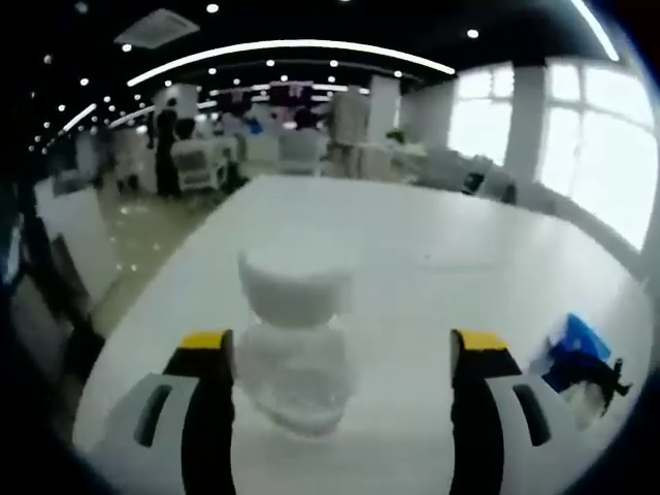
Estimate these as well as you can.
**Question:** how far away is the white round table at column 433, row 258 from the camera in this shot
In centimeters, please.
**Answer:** 39.8 centimeters.

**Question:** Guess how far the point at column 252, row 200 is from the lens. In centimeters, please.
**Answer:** 58.0 centimeters.

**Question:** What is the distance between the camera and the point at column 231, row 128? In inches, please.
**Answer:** 102.8 inches.

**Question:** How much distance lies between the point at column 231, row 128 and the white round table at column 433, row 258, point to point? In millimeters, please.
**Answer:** 3285 millimeters.

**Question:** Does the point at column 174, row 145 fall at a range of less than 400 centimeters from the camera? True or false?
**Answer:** True.

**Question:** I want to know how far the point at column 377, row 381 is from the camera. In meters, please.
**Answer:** 0.183 meters.

